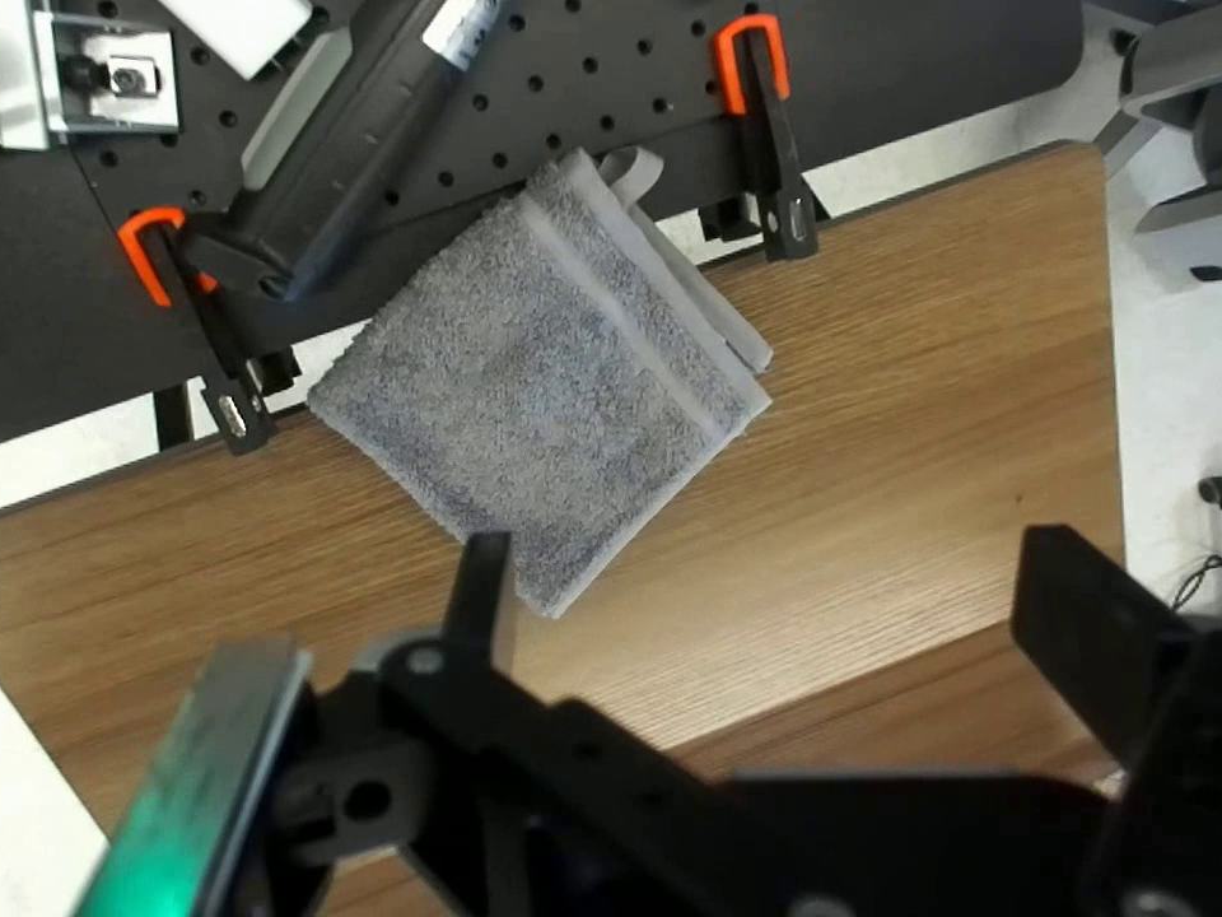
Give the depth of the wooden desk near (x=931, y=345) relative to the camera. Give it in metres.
Maybe 0.512 m.

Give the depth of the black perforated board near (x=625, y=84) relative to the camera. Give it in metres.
Maybe 0.421 m.

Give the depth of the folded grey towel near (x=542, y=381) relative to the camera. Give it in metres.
Maybe 0.464 m.

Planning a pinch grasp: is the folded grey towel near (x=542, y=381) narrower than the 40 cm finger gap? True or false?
True

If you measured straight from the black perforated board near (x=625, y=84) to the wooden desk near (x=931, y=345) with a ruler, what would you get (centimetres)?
21.9 cm

